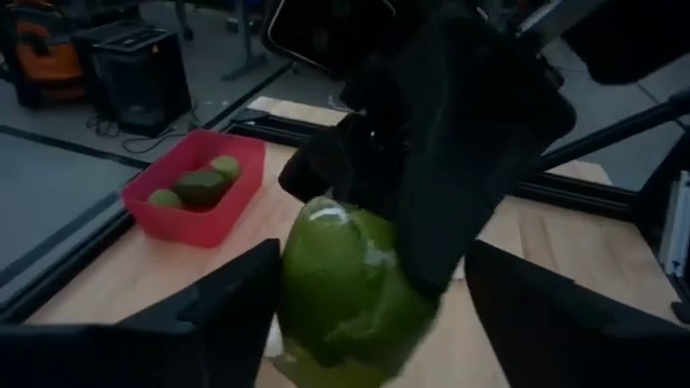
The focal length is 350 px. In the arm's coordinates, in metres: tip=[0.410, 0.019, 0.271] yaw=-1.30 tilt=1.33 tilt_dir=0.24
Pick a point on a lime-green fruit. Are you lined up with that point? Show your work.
Lime-green fruit: pixel (356, 317)
Where the gripper would land, going straight down: (379, 258)
Gap right in the image ≈ -0.009 m
Gap up in the image ≈ -0.025 m
Image right, in the arm's axes = (cos(yaw), sin(yaw)) = (cos(-1.30), sin(-1.30)) = (0.267, -0.964)
Image up, in the arm's axes = (-sin(yaw), cos(yaw)) = (0.964, 0.267)
Move = gap right × image right + gap up × image up = -0.009 × (0.267, -0.964) + (-0.025) × (0.964, 0.267) = (-0.027, 0.002) m
Goal = tip + move = (0.410, 0.019) + (-0.027, 0.002) = (0.383, 0.021) m
Length of the move = √((-0.027)² + 0.002²) = 0.027 m
Lined up (within 0.02 m)? 0.027 ≥ 0.02, so no
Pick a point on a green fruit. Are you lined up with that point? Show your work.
Green fruit: pixel (164, 198)
Where the gripper would land, going straight down: (379, 258)
Gap right in the image ≈ -0.219 m
Gap up in the image ≈ 0.281 m
Image right, in the arm's axes = (cos(yaw), sin(yaw)) = (cos(-1.30), sin(-1.30)) = (0.267, -0.964)
Image up, in the arm's axes = (-sin(yaw), cos(yaw)) = (0.964, 0.267)
Move = gap right × image right + gap up × image up = -0.219 × (0.267, -0.964) + 0.281 × (0.964, 0.267) = (0.212, 0.286) m
Goal = tip + move = (0.410, 0.019) + (0.212, 0.286) = (0.622, 0.305) m
Length of the move = √(0.212² + 0.286²) = 0.356 m
Lined up (within 0.02 m)? 0.356 ≥ 0.02, so no
